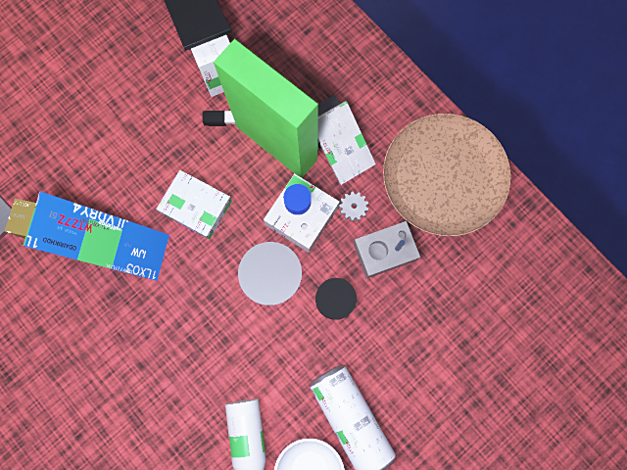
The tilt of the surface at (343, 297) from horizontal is 0 deg.
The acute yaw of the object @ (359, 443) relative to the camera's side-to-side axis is 60 deg.
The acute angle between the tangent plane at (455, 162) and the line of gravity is 90 deg.
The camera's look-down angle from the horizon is 79 deg.
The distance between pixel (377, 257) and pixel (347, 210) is 77 mm.
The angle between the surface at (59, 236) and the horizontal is 49 deg.
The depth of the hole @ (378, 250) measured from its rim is 19 mm.
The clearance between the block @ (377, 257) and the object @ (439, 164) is 4 mm.
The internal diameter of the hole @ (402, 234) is 10 mm.
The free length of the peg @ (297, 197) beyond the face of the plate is 25 mm.
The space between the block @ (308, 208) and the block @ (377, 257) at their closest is 44 mm.
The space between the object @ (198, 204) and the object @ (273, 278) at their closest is 53 mm.
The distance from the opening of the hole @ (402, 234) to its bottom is 12 mm.
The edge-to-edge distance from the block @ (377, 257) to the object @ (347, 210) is 27 mm.
